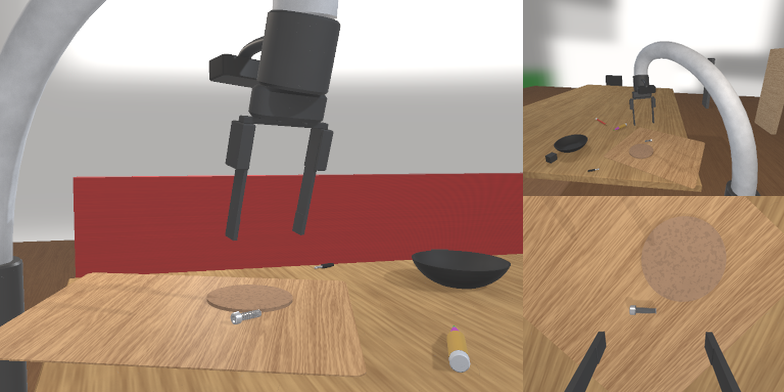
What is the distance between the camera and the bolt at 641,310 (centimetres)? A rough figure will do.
25
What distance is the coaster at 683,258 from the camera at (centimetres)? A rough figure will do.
24
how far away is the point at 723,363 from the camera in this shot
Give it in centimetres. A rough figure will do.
13
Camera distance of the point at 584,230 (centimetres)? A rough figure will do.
25
